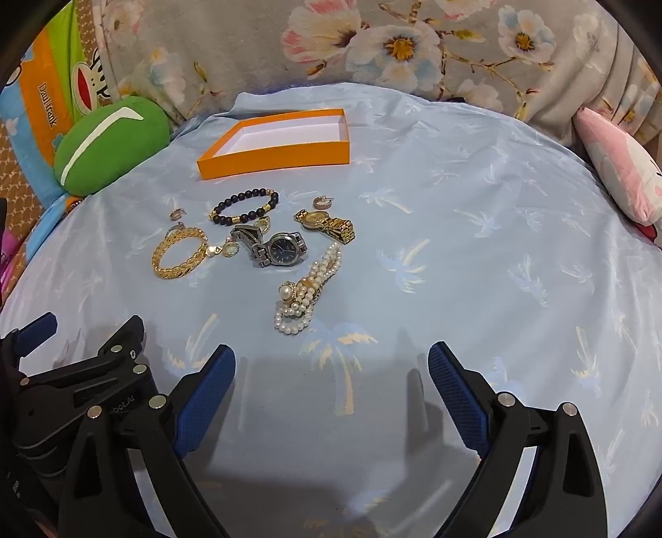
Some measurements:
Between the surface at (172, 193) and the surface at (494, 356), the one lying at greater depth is the surface at (172, 193).
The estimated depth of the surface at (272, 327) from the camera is 15 cm.
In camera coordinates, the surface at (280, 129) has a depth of 42 cm.
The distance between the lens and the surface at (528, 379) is 11 cm.
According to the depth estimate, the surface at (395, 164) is 29 cm from the camera.
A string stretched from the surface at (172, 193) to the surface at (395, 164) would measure 30 cm.
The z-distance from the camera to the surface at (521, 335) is 13 cm.
